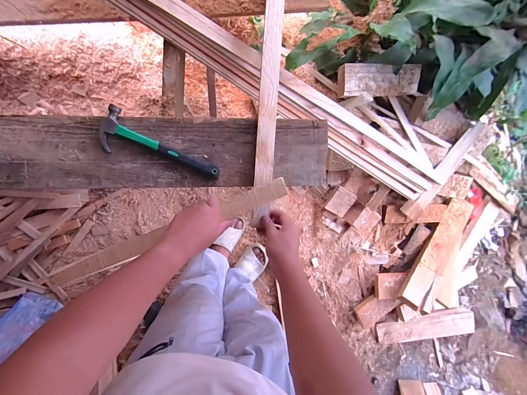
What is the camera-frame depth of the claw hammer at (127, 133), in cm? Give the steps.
Opposite edges: (107, 107), (219, 175)
Actual size across the line of sight ≈ 27.7 cm
Apparent size = √((219 − 107)² + (175 − 107)²) = 131 px
Focal length ≈ 260 px
Distance from the camera = focal length × actual size / apparent size = 260 × 27.7 / 131 = 55.0 cm
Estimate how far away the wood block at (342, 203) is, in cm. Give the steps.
Opposite edges: (348, 190), (332, 213)
Actual size across the line of sight ≈ 13.2 cm
Apparent size = √((348 − 332)² + (213 − 190)²) = 28 px
Distance from the camera = focal length × actual size / apparent size = 260 × 13.2 / 28 = 122.6 cm
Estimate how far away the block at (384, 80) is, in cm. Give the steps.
Opposite edges: (337, 80), (419, 80)
Actual size across the line of sight ≈ 33.2 cm
Apparent size = 419 − 337 = 82 px
Distance from the camera = focal length × actual size / apparent size = 260 × 33.2 / 82 = 105.3 cm
